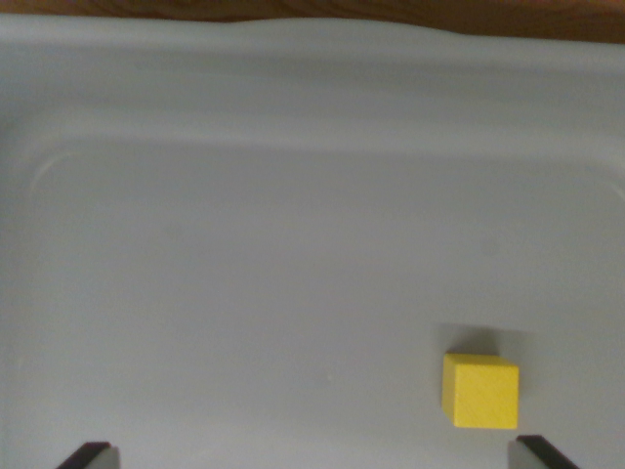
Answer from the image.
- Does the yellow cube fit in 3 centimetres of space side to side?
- No.
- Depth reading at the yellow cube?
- Around 41.8 centimetres.
